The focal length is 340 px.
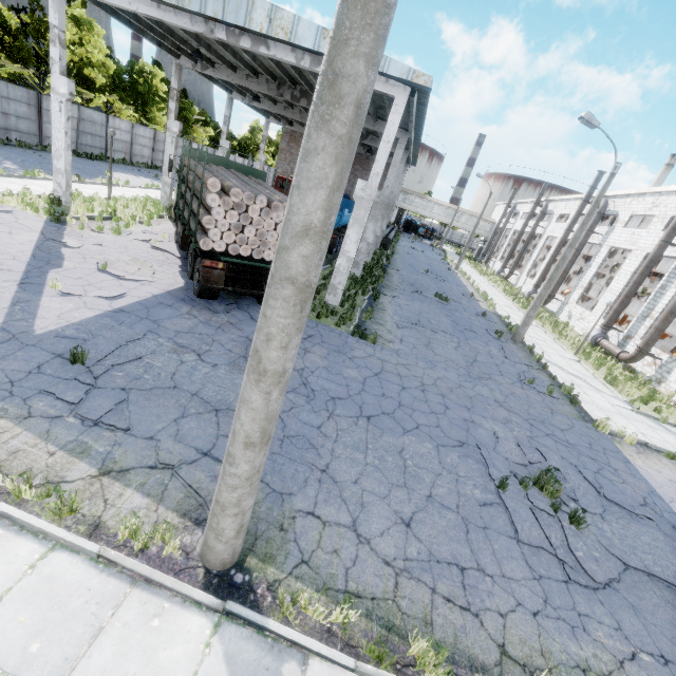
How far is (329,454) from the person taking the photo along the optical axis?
6.30 meters

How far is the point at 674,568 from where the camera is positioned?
6328mm

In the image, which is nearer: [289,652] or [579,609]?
[289,652]

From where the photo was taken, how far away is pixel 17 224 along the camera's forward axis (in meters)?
11.4

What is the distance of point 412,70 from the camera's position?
419 inches

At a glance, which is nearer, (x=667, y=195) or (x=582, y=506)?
(x=582, y=506)

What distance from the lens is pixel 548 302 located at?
32094mm

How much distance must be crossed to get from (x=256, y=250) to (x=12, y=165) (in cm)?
1906

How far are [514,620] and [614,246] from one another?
105ft

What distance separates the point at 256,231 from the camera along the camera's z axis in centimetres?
956

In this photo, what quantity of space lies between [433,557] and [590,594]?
270cm

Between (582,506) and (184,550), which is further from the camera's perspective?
(582,506)

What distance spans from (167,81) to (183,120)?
23.4 ft

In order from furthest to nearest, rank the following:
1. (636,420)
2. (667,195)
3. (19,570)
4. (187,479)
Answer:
(667,195) → (636,420) → (187,479) → (19,570)

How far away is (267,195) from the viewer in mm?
9773

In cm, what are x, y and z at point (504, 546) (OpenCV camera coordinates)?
(279, 349, 566)

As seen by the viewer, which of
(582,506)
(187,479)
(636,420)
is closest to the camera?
(187,479)

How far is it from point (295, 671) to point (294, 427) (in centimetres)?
366

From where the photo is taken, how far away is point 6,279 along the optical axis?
8.20m

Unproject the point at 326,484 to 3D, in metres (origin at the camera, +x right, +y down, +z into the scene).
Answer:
(-0.19, 2.45, 5.67)

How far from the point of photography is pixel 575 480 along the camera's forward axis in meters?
8.06

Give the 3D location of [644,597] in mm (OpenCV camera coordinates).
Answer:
(5110, 4318, 5629)

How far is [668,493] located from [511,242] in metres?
52.2
